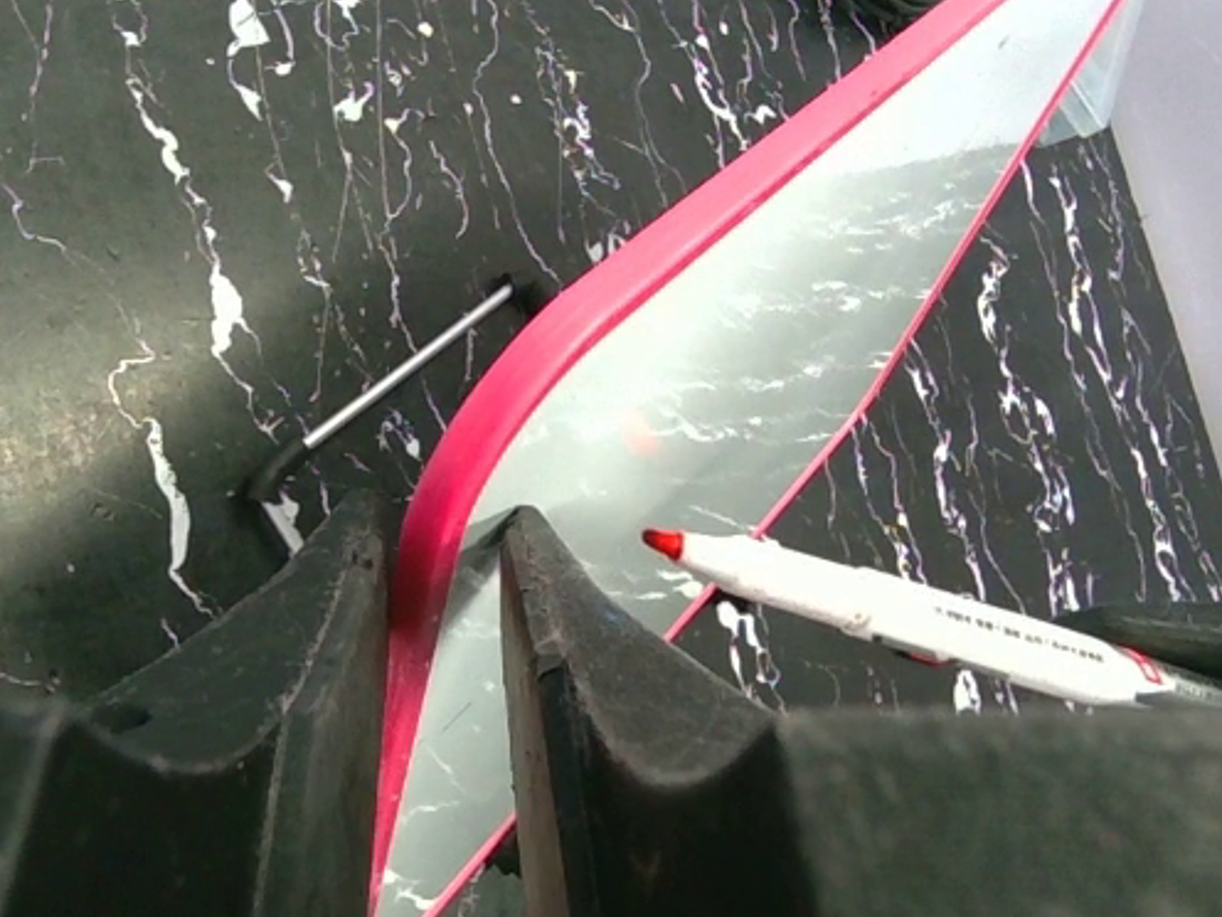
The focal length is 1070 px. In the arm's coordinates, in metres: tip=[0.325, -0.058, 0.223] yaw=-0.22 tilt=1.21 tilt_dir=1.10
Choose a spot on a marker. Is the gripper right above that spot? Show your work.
Marker: at (944, 629)
Spot straight below the gripper: (58, 591)
Error right in the picture: about 0.062 m
Error up in the picture: about -0.016 m
Picture right, in the arm's axes = (cos(yaw), sin(yaw)) = (cos(-0.22), sin(-0.22)) = (0.976, -0.218)
Picture up, in the arm's axes = (-sin(yaw), cos(yaw)) = (0.218, 0.976)
Move = error right * picture right + error up * picture up = 0.062 * (0.976, -0.218) + (-0.016) * (0.218, 0.976) = (0.057, -0.029) m
Target = tip + move = (0.325, -0.058) + (0.057, -0.029) = (0.382, -0.087) m
Distance to move = sqrt(0.057^2 + (-0.029)^2) = 0.064 m
Lined up (within 0.02 m)? 0.064 >= 0.02, so no
